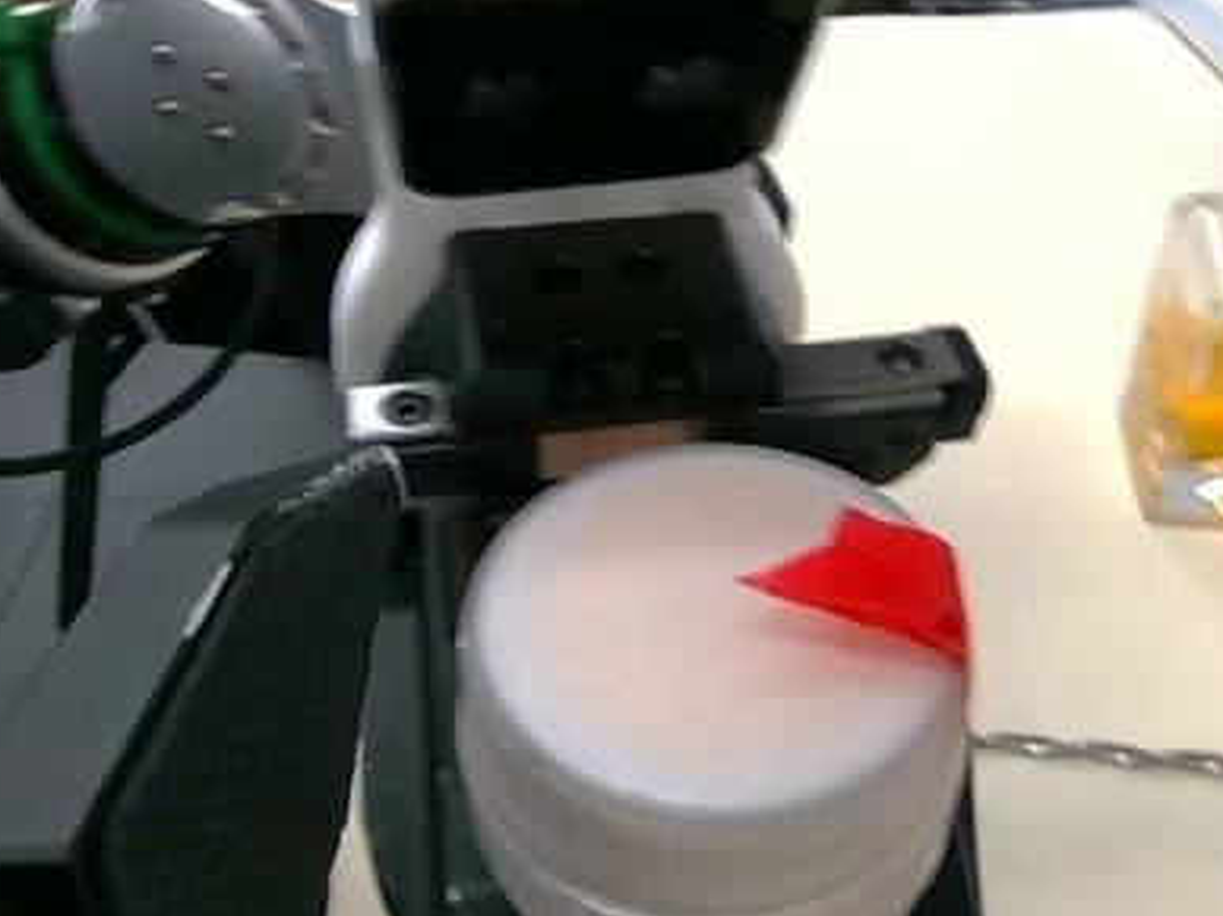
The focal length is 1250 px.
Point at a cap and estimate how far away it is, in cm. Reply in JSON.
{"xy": [712, 772], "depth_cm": 8.0}
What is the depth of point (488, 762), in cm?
8.9
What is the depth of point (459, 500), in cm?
13.3
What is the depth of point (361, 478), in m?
0.09
